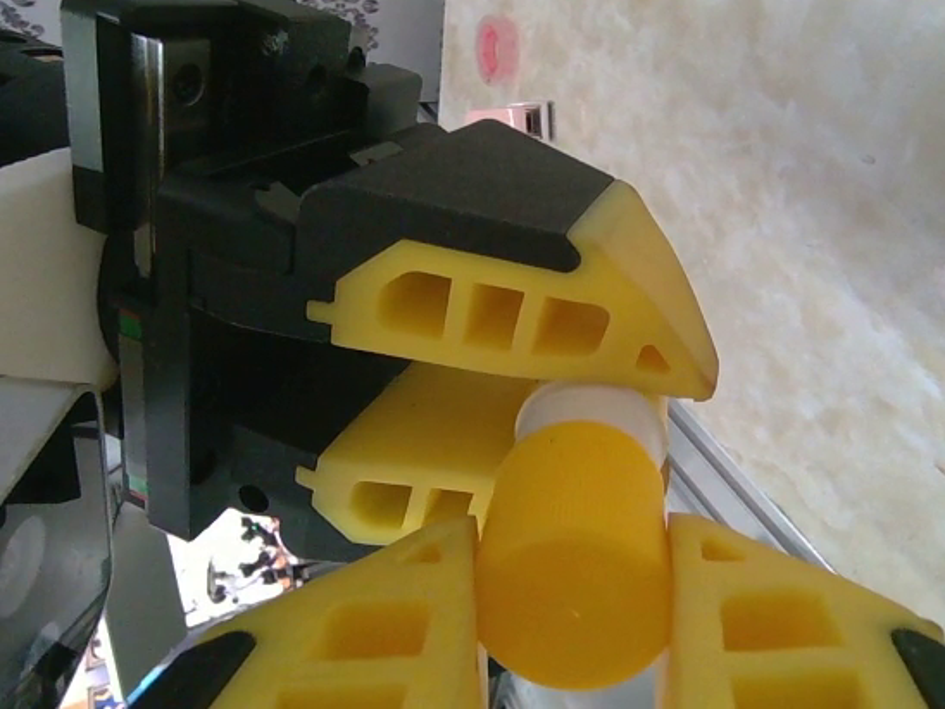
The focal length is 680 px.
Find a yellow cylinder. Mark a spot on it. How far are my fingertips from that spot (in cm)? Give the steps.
Where the fingertips would meet: pixel (556, 558), depth: about 9.3 cm
Yellow cylinder: pixel (573, 561), depth: about 7.7 cm
Forward = object depth - fingertip depth = 7.7 - 9.3 = -1.6 cm
Right of the fingertips: about 0.2 cm
Down from the fingertips: about -0.6 cm
Total distance = sqrt(forward^2 + right^2 + down^2) = sqrt((-1.6)^2 + 0.2^2 + (-0.6)^2) = 1.7 cm
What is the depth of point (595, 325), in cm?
10.9
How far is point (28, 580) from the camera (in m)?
0.081
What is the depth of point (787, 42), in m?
0.285
